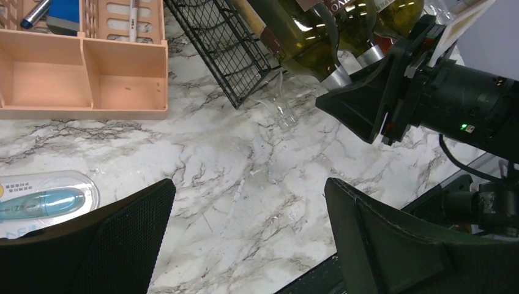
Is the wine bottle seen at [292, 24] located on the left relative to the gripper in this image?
no
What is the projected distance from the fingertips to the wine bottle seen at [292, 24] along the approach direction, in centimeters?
17.6 cm
